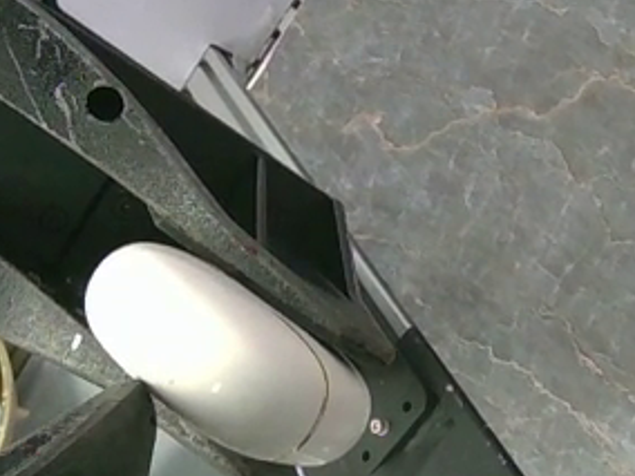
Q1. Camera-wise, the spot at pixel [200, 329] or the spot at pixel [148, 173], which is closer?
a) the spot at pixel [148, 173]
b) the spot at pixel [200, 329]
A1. b

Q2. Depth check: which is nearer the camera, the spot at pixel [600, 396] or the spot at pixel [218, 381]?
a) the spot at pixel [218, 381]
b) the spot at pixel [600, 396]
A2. a

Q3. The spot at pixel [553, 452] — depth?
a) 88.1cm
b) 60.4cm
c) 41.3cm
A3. c

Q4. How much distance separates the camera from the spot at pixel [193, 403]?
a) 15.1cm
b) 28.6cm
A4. a

